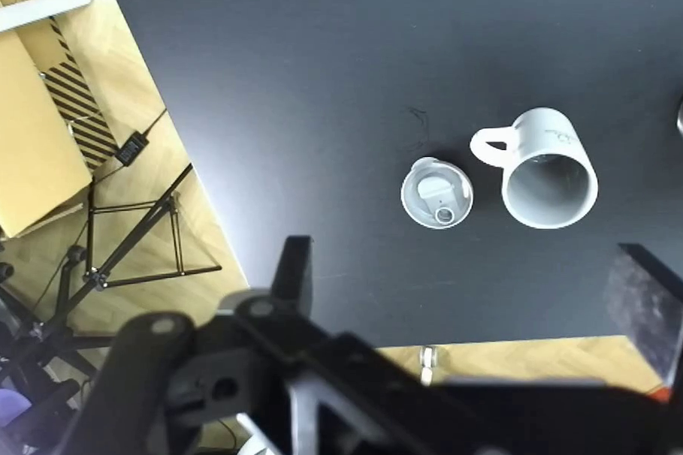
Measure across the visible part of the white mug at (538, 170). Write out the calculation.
True size ≈ 8.2 cm
Endpoints: (501, 189), (583, 149)
Size in pixels = √((583 − 501)² + (189 − 149)²) = 91 px
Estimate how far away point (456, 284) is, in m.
0.76
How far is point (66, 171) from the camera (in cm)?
145.2
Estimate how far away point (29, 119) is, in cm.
136.5
